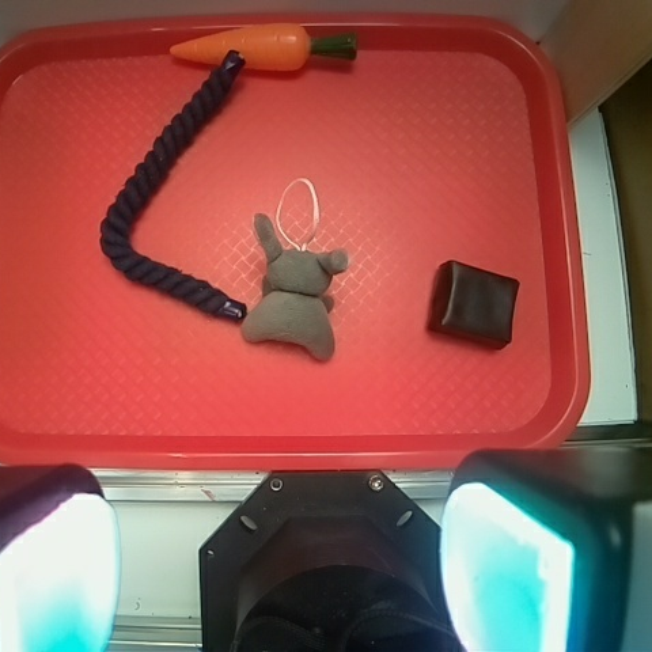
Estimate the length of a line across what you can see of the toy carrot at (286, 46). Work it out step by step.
True size ≈ 12.8 cm
Opposite edges: (173, 46), (355, 46)
Apparent size = 355 - 173 = 182 px
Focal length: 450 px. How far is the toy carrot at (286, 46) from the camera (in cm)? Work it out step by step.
Distance = focal length * true size / apparent size = 450 * 12.8 / 182 = 31.6 cm
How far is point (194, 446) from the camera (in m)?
0.282
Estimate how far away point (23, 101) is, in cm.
31.6
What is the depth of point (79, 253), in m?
0.303
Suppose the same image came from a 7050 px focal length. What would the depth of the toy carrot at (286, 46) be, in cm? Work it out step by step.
Distance = focal length * true size / apparent size = 7050 * 12.8 / 182 = 495.8 cm
